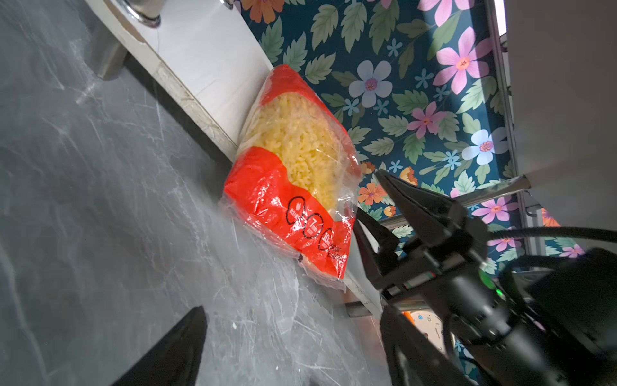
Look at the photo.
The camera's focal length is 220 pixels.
Looking from the camera, how much further away is the surface at 482,25 than the surface at 341,161? Measure in centimetres.
Answer:
About 15.2cm
I'd like the distance from the camera to the surface at 45,349. Measure in centimetres.
Answer:
About 10.9cm
If you measured straight from the surface at 341,161 to the surface at 45,349 with a ruler, what would you get? Measure in centimetres.
Answer:
About 23.5cm
What depth does the camera see the surface at 316,185 at? Measure in centimetres.
Answer:
About 18.9cm
distance camera the surface at 225,83
Measure in centimetres.
Answer:
About 20.7cm
Find the distance between the surface at 316,185 and the surface at 185,264. Measure in centimetres.
Answer:
About 12.8cm
